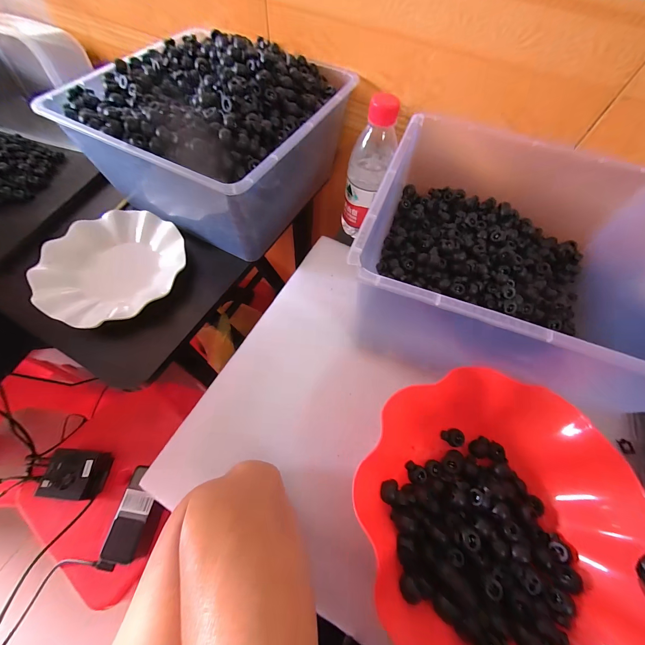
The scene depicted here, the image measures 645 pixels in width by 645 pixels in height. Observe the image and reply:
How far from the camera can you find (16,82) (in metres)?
0.54

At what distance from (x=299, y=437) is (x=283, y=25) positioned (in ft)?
1.84

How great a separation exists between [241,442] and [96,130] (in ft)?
1.24

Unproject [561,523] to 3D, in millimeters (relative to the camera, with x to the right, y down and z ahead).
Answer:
(219, 184, 255)

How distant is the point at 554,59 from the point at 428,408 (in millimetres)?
399

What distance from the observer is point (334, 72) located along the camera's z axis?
0.40 metres

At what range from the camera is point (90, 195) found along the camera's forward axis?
44.9cm

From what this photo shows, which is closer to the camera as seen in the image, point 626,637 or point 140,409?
point 626,637

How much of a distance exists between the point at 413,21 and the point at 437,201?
206 millimetres

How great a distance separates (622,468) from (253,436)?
0.33 meters

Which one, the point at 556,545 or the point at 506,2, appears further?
the point at 506,2

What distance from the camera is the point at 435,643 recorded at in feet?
0.62

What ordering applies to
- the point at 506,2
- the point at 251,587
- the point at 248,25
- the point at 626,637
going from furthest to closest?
the point at 248,25 → the point at 506,2 → the point at 626,637 → the point at 251,587

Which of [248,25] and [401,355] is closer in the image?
[401,355]

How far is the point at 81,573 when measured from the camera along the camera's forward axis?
450 millimetres

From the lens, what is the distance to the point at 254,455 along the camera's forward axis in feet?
0.93

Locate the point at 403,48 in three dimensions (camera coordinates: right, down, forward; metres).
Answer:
(0.103, -0.347, 0.352)

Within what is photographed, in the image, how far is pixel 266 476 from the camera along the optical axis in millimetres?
235

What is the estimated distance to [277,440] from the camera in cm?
29.2

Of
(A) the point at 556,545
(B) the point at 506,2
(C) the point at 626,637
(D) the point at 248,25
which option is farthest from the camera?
(D) the point at 248,25

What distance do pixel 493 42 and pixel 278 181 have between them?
0.28 m

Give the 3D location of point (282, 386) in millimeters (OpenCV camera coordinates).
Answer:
(-46, 74, 320)

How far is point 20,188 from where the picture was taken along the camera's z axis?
0.44 m
